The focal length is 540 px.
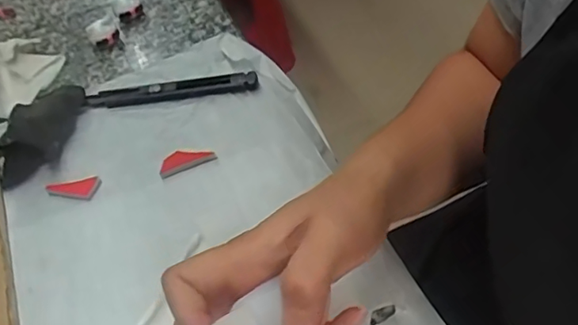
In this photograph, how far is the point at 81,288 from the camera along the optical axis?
0.319m

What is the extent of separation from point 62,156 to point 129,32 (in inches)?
5.49

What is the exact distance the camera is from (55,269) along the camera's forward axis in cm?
32.8

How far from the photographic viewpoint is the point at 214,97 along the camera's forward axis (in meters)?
0.408

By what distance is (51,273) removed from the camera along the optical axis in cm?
32.7

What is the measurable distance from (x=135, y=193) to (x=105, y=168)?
0.109 ft

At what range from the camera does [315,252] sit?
21.2cm

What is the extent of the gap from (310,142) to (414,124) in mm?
83

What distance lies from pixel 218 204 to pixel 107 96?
0.456 feet

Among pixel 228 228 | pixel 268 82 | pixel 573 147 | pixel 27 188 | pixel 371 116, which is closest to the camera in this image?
pixel 573 147

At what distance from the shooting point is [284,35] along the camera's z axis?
1.563 meters

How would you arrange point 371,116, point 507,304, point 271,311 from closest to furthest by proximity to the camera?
point 271,311 < point 507,304 < point 371,116

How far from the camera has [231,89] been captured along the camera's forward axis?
410 millimetres

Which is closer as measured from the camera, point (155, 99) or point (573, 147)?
point (573, 147)

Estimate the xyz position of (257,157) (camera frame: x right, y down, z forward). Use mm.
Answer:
(-21, -4, 371)

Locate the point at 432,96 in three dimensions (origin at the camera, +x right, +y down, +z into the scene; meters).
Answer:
(0.095, -0.043, 0.356)

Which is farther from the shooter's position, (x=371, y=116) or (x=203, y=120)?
(x=371, y=116)

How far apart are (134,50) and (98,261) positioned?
20.0 centimetres

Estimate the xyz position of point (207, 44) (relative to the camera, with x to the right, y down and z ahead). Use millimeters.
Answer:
(-67, -97, 445)

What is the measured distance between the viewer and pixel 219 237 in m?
0.337

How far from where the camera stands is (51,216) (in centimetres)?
35.3

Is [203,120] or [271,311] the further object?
[203,120]

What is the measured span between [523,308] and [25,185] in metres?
0.324
